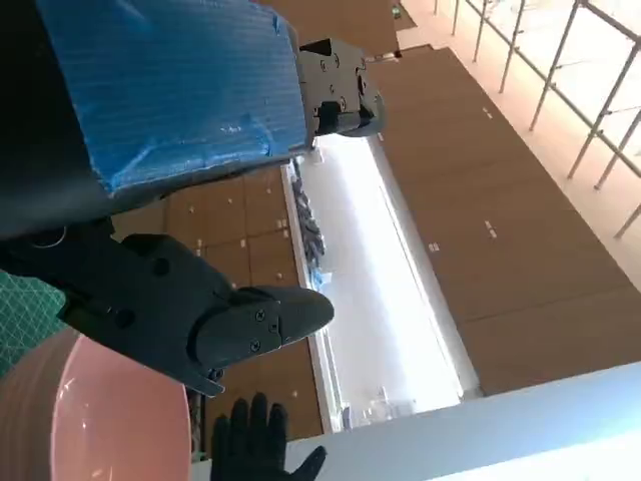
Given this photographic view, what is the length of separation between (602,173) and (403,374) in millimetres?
2021

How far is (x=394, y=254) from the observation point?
8.185 ft

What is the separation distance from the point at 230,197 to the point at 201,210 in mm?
204

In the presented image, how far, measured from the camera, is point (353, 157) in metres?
3.002

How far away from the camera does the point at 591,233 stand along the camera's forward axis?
211.9 cm

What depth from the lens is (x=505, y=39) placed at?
3436 millimetres

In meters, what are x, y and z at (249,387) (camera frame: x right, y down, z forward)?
(-0.332, 0.691, 1.877)

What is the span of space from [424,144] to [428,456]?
217.7 centimetres

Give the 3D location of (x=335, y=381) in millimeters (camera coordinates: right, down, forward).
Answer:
(85, 746, 2120)

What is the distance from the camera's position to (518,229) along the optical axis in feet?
7.263

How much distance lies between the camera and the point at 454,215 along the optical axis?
7.706 feet

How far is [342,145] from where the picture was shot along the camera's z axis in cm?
309.8

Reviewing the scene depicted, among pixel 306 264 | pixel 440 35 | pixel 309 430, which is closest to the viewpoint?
pixel 309 430

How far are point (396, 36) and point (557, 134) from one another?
6.028ft

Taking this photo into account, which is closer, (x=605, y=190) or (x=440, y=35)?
(x=605, y=190)

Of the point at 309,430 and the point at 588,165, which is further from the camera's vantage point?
the point at 588,165

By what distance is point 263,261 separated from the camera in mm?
2291

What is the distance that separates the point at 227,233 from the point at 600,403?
1978mm

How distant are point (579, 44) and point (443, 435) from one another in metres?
3.237

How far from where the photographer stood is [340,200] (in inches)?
110.08

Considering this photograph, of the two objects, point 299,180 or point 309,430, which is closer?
point 309,430

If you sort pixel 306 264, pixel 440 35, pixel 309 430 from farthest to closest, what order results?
pixel 440 35 → pixel 306 264 → pixel 309 430

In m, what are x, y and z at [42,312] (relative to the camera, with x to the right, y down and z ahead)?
(-0.252, 0.063, 0.354)
